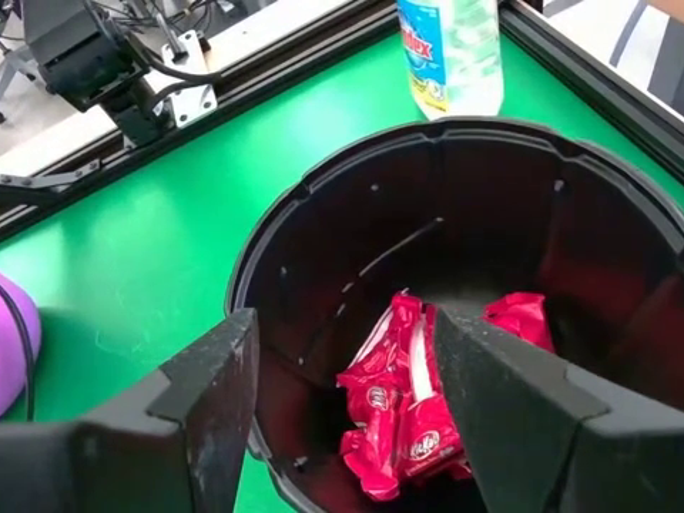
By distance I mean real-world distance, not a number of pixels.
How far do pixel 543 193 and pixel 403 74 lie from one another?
0.882 feet

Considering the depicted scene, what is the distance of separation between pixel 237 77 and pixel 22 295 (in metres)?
0.315

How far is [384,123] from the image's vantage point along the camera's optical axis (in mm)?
423

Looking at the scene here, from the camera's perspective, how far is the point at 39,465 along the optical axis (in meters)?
0.033

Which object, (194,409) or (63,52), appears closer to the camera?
(194,409)

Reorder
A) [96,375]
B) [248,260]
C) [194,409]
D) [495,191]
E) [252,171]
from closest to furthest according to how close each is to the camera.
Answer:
1. [194,409]
2. [248,260]
3. [495,191]
4. [96,375]
5. [252,171]

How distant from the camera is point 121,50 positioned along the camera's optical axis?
39.8 centimetres

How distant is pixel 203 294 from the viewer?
38.3 centimetres

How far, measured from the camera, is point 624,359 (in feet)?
0.707

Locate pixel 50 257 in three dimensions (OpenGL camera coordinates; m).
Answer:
(-0.315, -0.001, -0.471)

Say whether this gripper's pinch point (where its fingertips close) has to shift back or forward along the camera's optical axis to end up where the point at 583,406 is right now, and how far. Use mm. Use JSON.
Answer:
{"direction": "back", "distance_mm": 45}

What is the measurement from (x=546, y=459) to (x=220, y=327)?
6.0 centimetres

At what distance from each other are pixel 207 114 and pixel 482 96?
28.4 centimetres

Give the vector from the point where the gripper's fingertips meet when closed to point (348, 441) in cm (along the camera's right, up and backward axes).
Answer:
(0.2, -6.8, -10.7)

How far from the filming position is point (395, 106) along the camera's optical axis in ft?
1.409

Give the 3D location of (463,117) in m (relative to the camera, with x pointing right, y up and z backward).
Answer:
(0.056, 0.064, -0.219)

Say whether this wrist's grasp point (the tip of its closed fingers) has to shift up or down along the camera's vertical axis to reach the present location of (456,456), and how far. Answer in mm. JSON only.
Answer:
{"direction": "down", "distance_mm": 78}

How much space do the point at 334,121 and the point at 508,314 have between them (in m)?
0.255

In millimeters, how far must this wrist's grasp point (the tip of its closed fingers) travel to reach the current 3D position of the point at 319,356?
157

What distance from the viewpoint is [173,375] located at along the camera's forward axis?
2.72 inches

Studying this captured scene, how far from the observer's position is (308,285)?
251 millimetres

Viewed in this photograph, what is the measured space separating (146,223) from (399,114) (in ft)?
0.880

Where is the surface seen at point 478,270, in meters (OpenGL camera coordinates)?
(0.083, -0.008, -0.293)

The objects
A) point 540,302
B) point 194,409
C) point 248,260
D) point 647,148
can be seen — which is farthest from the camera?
point 647,148

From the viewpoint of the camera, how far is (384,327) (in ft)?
0.905

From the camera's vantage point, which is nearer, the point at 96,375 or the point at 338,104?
the point at 96,375

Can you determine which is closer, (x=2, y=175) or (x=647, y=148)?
(x=647, y=148)
